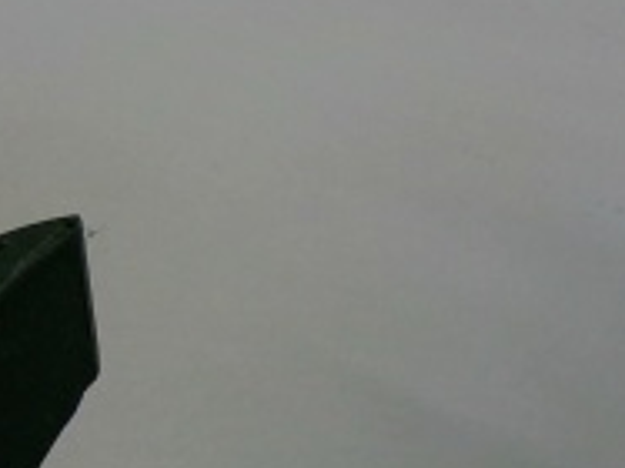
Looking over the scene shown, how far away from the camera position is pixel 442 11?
0.29m

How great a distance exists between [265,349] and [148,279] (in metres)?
0.04

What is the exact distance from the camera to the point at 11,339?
0.259 ft

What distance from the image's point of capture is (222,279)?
213 mm

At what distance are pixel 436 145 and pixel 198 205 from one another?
0.08 metres

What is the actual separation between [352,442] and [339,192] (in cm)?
8.3

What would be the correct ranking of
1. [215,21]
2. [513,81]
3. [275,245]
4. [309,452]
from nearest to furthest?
1. [309,452]
2. [275,245]
3. [513,81]
4. [215,21]

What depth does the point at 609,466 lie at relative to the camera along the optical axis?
16.0cm

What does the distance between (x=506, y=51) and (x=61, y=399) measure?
0.22 meters

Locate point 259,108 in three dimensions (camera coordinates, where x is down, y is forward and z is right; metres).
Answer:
(-0.045, 0.262, -0.019)

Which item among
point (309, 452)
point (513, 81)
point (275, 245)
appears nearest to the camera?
point (309, 452)

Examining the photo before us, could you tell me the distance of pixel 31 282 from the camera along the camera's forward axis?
0.08 m

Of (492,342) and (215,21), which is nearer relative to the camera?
(492,342)

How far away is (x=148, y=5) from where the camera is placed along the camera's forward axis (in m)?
0.32

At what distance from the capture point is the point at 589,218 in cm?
20.6

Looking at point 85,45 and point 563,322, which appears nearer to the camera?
point 563,322

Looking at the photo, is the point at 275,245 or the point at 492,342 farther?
the point at 275,245

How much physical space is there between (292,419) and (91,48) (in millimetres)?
194

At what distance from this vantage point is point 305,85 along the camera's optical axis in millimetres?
268

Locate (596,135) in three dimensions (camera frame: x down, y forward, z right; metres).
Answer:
(-0.032, 0.228, 0.092)

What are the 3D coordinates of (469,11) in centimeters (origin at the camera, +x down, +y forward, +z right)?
(-9.0, 28.5, 6.4)

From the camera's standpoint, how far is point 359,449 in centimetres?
17.2

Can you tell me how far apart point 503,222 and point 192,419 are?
0.334 feet
